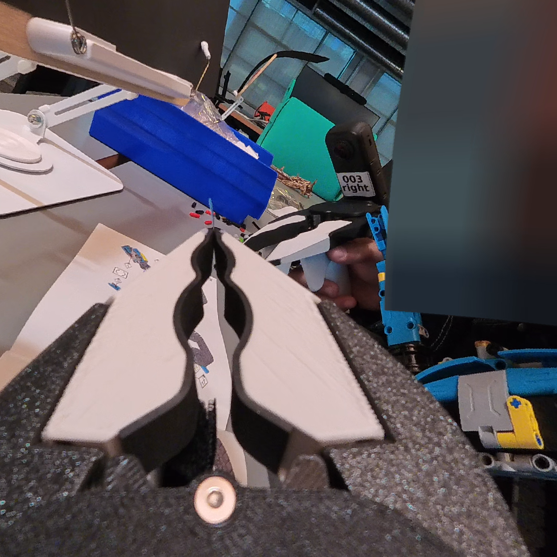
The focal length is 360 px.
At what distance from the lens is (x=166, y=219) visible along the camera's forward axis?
0.415 meters

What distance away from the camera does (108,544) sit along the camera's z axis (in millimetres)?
45

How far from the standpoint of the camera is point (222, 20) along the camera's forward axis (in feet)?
1.458

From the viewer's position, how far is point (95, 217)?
31.6 cm

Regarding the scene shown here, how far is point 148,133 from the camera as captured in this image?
48.4 cm

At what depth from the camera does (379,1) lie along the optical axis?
16.713 feet

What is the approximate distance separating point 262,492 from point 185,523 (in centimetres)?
1.2

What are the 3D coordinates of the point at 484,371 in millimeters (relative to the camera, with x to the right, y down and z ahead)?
(117, 54, 241)

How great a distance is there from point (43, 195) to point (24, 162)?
0.151 feet

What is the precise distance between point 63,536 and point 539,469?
226mm

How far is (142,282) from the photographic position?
9.7 centimetres

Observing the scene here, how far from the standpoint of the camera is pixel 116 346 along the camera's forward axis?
0.252 feet

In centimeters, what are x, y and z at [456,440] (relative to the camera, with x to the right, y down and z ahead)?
(3.0, 2.8, 7.1)

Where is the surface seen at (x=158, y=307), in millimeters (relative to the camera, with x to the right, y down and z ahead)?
(-32, 7, 89)

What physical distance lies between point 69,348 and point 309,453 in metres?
0.055

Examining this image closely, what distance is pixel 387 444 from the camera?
0.224 feet
